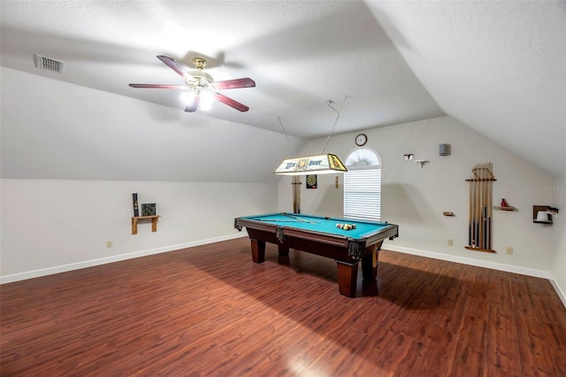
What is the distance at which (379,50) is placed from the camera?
2.29 m

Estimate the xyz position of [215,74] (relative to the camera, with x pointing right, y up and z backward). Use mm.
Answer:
(-831, 1395, -2865)

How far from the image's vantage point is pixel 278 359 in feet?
6.43

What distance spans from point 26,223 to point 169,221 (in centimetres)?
222

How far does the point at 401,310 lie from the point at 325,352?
1226 millimetres

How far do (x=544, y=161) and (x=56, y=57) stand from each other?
19.1 feet

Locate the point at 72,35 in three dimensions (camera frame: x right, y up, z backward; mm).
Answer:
(-1874, 1361, -2082)

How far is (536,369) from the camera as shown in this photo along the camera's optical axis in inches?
72.4

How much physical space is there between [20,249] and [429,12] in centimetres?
584

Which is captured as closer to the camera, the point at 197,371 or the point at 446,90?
the point at 197,371

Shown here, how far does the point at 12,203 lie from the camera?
11.9 ft

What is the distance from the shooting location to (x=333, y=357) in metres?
1.98

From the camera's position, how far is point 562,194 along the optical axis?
3.12m

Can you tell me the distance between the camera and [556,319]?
2.52m

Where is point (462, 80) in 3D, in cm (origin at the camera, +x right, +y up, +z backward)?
(158, 95, -204)

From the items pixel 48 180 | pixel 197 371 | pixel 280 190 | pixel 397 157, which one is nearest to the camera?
pixel 197 371

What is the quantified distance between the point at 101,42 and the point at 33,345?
2881 mm

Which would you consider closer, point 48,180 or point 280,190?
point 48,180

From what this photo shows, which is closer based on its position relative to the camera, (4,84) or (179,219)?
(4,84)

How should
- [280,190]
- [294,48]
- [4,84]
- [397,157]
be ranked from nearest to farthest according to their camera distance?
[294,48] → [4,84] → [397,157] → [280,190]

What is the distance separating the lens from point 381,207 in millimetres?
5363

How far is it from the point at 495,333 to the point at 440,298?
27.2 inches

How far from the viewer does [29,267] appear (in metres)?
3.75
